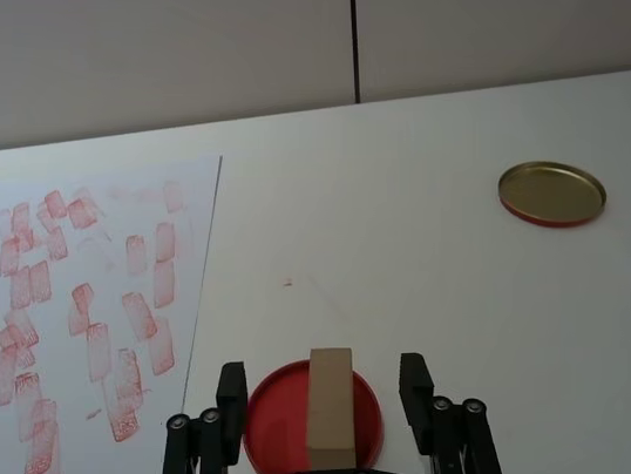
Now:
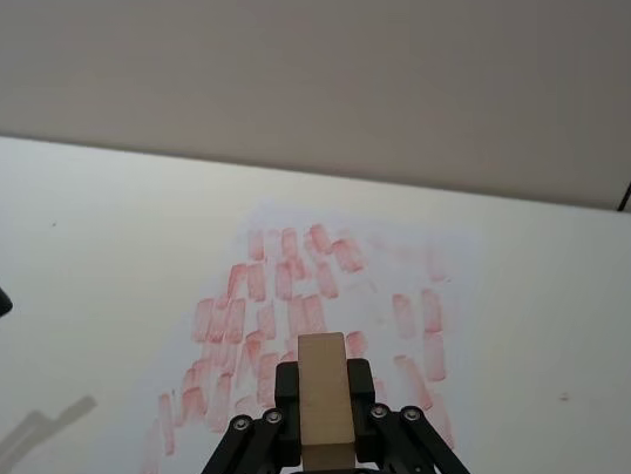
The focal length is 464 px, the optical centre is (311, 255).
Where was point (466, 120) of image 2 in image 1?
[174, 45]
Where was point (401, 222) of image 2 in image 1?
[142, 166]
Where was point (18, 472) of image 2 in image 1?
out of view
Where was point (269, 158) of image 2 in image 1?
[2, 140]
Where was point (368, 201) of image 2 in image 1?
[111, 155]
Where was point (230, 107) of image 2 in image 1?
out of view
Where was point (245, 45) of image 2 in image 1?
out of view
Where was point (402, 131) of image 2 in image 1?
[121, 74]
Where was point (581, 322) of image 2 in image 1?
[310, 210]
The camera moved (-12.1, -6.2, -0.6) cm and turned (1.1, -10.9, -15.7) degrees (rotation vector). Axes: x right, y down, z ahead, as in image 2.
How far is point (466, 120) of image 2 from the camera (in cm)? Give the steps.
In image 1: (174, 45)
Lens distortion: small
Without the rotation = (174, 45) rotated by (-1.1, 10.9, 15.7) degrees = (323, 44)
Parallax in x = 323 - 466 = -143 px
Pixels from centre = 323 - 311 = 12 px
Depth = (focal length * move right - pixels from centre * move ahead) / parallax = (464 * (-12.1) - 12 * (-0.6)) / (-143) = (-5614.4 - (-7.2)) / (-143) = -5607.2 / (-143) = 39.2 cm
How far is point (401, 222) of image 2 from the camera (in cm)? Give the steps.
In image 1: (142, 166)
Lens distortion: small
Without the rotation = (142, 166) rotated by (-1.1, 10.9, 15.7) degrees = (263, 150)
Parallax in x = 263 - 401 = -138 px
Pixels from centre = 263 - 311 = -48 px
Depth = (focal length * move right - pixels from centre * move ahead) / parallax = (464 * (-12.1) - (-48) * (-0.6)) / (-138) = (-5614.4 - 28.8) / (-138) = -5643.2 / (-138) = 40.9 cm
